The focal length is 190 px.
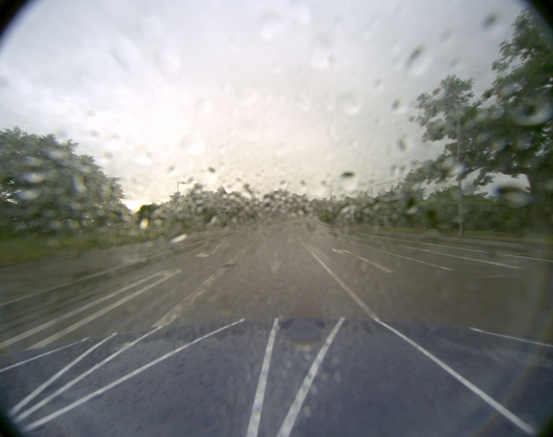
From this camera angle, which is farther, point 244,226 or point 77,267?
point 244,226

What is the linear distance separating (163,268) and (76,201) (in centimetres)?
1413

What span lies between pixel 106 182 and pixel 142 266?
1000 inches

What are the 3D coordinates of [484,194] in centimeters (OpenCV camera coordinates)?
(3149, -401, 2960)

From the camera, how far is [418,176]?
15447 mm

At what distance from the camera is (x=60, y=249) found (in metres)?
8.75

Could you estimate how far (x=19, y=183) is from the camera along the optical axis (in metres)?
12.9

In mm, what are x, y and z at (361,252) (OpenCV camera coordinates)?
(3821, 1454, 8800)

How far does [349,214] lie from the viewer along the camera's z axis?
2946 centimetres

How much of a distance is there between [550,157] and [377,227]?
1497 centimetres

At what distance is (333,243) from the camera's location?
1223 cm

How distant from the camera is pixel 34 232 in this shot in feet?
44.1

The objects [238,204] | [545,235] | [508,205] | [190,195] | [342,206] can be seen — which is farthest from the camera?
[238,204]

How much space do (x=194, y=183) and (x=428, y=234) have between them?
5233cm

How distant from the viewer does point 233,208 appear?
160ft

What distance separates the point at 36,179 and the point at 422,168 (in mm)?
29976

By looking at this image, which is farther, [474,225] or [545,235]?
[474,225]

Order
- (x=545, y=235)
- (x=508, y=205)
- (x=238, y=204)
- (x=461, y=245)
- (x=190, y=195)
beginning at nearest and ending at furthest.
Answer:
(x=461, y=245) < (x=545, y=235) < (x=508, y=205) < (x=190, y=195) < (x=238, y=204)

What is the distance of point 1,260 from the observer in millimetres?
6196

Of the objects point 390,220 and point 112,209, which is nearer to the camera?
point 112,209

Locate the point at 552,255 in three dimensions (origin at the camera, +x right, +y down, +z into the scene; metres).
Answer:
(9.42, 1.20, 6.66)

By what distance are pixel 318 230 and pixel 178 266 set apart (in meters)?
20.2

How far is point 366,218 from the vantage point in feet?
92.2
